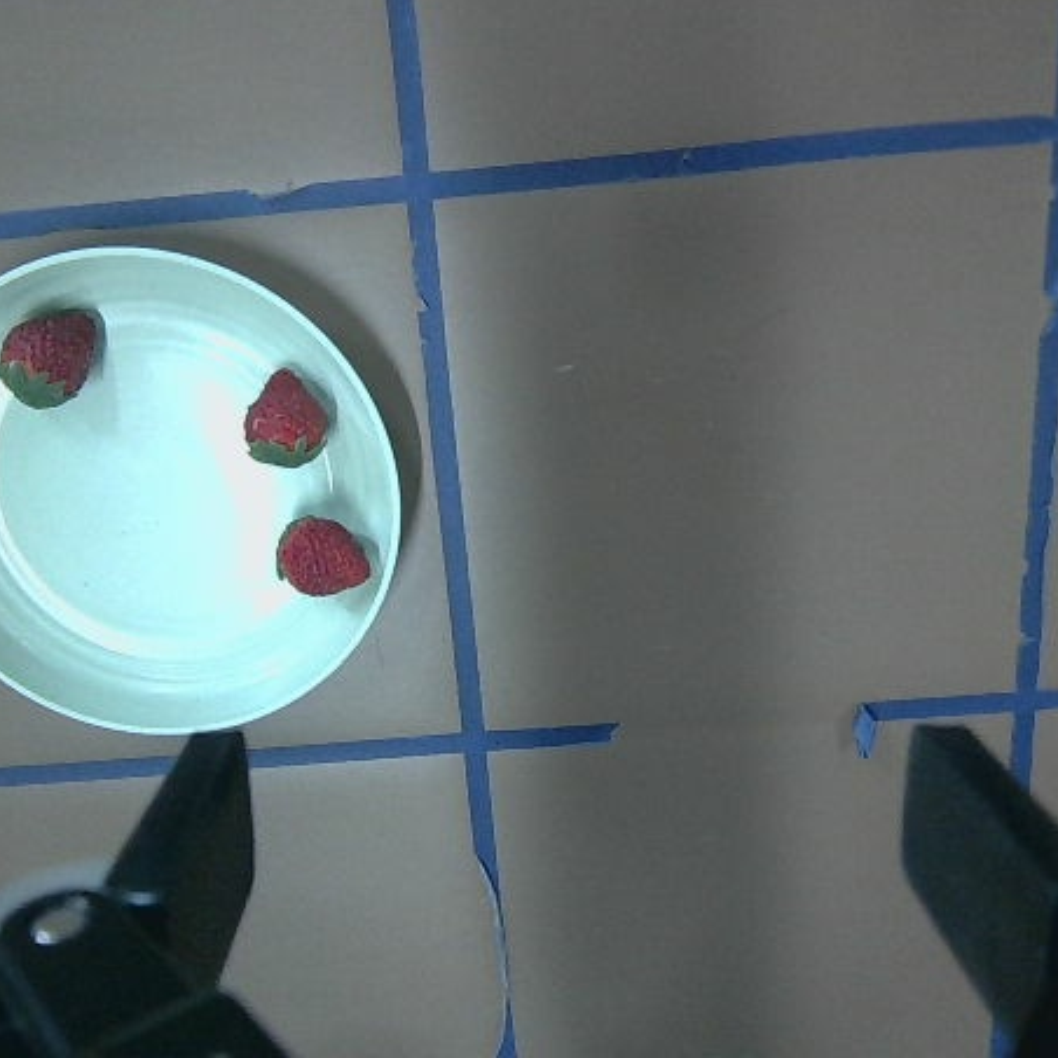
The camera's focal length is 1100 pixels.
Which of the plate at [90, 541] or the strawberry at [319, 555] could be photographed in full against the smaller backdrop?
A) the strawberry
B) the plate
A
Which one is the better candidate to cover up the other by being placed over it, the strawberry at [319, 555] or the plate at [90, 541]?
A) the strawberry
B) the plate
B
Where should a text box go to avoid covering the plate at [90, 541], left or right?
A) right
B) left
A
